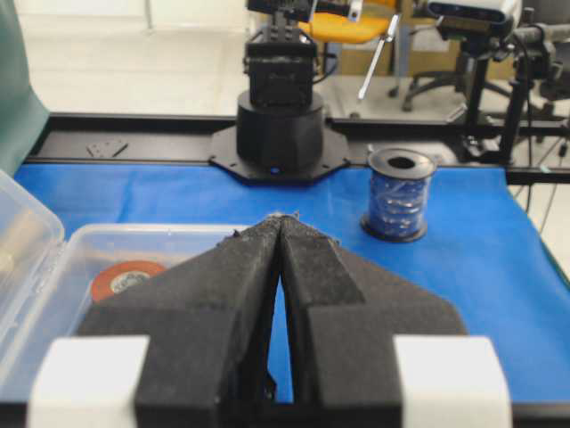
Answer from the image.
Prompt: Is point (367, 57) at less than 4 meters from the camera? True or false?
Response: True

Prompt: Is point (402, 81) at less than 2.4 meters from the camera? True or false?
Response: False

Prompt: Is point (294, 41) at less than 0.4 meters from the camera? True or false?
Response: False

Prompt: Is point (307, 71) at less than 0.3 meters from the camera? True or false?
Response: False

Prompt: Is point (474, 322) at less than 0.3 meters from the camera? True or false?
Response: False

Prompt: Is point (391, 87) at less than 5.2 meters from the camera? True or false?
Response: True

